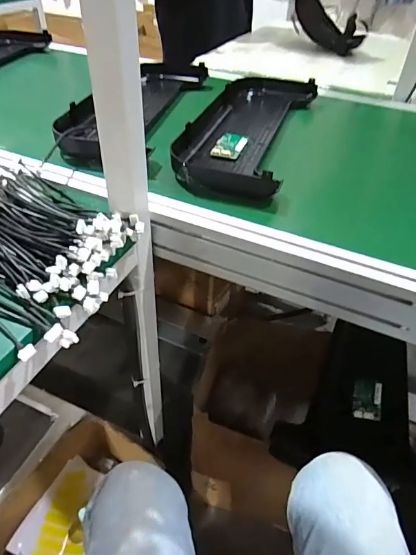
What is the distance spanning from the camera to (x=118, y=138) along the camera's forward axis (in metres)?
0.457

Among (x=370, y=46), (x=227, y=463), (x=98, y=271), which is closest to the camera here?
(x=98, y=271)

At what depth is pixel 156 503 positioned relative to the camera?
48.8 centimetres

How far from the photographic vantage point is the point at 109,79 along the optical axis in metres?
0.416

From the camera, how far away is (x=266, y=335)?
117.5 centimetres

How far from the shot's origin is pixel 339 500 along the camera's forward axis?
49.6 centimetres

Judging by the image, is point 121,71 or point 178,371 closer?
point 121,71

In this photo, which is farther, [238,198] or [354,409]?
[354,409]

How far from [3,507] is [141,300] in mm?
566

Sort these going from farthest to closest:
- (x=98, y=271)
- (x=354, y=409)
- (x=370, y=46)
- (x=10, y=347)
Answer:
(x=370, y=46) → (x=354, y=409) → (x=98, y=271) → (x=10, y=347)

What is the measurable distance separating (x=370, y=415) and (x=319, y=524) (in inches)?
11.68

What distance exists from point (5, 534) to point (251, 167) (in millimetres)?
902

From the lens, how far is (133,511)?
0.482m

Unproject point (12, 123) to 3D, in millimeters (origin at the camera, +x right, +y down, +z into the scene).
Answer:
(-465, -366, 964)

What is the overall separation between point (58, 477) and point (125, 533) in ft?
1.970

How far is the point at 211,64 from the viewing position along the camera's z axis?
1.112 metres

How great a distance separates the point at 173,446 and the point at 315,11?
144.4cm

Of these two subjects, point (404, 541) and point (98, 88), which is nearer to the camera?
point (98, 88)

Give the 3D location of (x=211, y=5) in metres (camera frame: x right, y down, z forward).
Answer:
(0.012, -0.848, 1.268)

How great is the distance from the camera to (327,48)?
125.9 centimetres

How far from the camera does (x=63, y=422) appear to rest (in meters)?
1.089

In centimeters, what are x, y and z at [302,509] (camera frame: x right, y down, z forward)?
(12.3, 30.1, 51.9)

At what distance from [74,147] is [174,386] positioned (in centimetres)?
92.4
